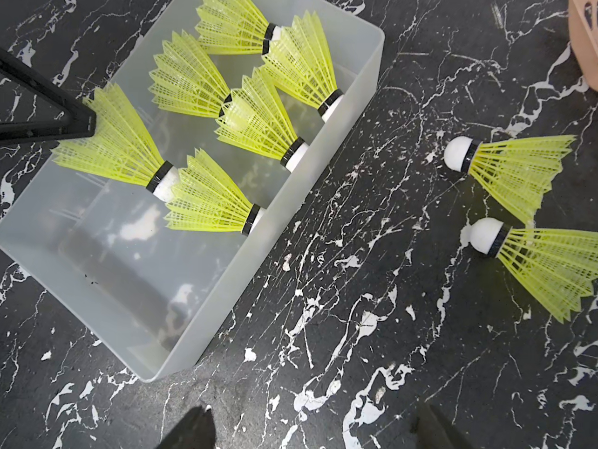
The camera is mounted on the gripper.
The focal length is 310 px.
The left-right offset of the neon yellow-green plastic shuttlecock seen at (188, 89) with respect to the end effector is 104 mm to the left.
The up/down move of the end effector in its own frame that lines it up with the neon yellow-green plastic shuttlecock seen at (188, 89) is 79 mm up.
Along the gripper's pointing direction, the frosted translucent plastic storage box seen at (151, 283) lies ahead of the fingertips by 168 mm.
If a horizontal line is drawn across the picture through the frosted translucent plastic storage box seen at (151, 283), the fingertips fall below it.
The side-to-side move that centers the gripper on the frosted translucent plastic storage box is 145 mm to the left.
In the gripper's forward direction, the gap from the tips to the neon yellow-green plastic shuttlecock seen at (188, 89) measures 217 mm.
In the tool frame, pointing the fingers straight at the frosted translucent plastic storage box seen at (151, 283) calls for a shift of 145 mm to the left and 64 mm down.
